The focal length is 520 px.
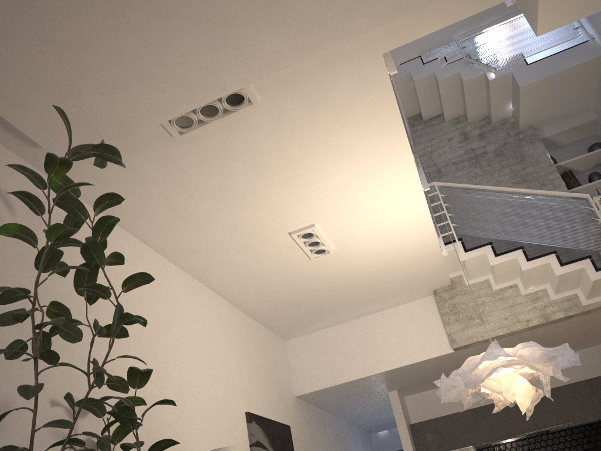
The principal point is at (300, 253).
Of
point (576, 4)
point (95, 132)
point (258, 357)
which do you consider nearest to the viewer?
point (95, 132)

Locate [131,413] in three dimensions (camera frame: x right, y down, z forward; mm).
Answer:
(-918, 868, 2829)

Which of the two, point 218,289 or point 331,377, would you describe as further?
point 331,377

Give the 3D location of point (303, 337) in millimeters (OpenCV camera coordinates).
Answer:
(38, 1212, 7520)

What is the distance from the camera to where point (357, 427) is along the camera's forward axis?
10.0 meters

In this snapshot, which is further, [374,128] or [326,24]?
[374,128]

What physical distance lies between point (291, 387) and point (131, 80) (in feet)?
16.9

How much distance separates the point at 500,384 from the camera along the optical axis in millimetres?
3808

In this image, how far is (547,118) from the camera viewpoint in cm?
733

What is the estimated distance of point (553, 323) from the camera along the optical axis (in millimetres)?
6389

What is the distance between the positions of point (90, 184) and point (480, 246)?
4757mm

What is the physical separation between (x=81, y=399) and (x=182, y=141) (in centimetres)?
183

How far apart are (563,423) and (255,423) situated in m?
4.50

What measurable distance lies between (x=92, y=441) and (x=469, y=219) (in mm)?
4699

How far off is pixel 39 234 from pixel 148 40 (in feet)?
5.02

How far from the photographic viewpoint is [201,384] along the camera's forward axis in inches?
192

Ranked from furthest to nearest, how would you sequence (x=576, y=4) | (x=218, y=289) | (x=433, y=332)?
(x=433, y=332), (x=218, y=289), (x=576, y=4)

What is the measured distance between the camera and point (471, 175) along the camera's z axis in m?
7.42

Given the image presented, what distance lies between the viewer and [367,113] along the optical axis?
3784 millimetres

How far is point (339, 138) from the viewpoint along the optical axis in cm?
397

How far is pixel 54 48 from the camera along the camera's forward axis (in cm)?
275

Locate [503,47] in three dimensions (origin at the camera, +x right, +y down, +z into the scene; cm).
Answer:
(271, -275, 693)

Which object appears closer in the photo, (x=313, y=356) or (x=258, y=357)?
(x=258, y=357)
